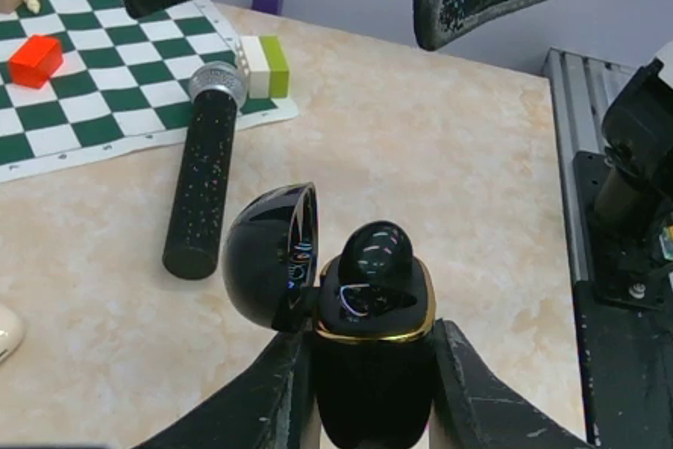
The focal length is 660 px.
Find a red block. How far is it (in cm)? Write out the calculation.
Location: (38, 58)
Edge pixels: (17, 83), (55, 38)
Size in the image = sqrt((55 - 17)^2 + (83 - 38)^2) = 59 px
Physical size: about 5.5 cm
Depth = focal length * physical size / size in the image = 660 * 5.5 / 59 = 61.5 cm
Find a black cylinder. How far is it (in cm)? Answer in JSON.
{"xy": [190, 258], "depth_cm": 46.4}
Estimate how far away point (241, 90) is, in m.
0.597
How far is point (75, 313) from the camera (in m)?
0.446
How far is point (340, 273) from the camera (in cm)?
12.6
